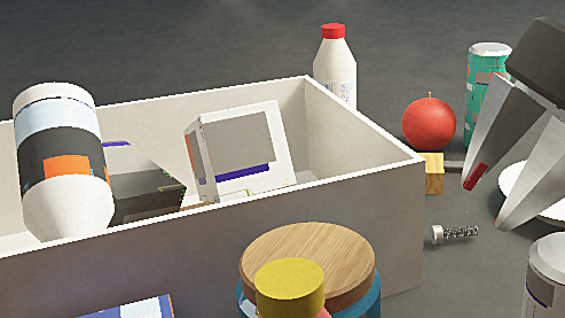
the bolt located at (450, 233) depth estimate: 0.555 meters
foreground pick, pixel (191, 263) vs pixel (556, 121): pixel (556, 121)
depth of pixel (93, 91): 1.077 meters
pixel (418, 177) z distance from camera: 0.461 meters
